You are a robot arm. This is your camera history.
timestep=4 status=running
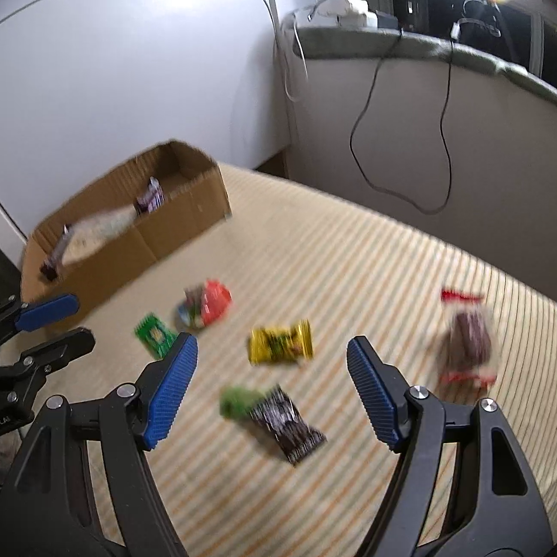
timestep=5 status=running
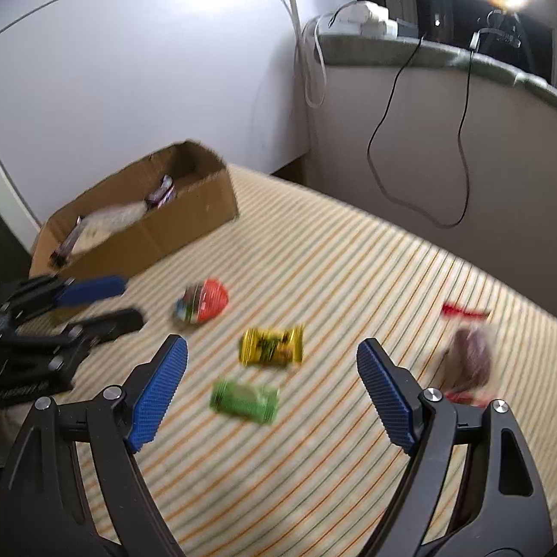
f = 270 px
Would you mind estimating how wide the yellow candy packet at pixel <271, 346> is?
28 millimeters
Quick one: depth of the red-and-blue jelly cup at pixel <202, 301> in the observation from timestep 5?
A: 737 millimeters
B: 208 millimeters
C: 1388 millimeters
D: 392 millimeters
B
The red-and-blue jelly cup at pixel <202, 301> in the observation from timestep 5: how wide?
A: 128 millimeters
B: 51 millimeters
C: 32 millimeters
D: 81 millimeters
C
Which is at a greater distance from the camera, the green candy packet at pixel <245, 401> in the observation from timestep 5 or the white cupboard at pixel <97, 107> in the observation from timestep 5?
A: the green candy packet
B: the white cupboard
B
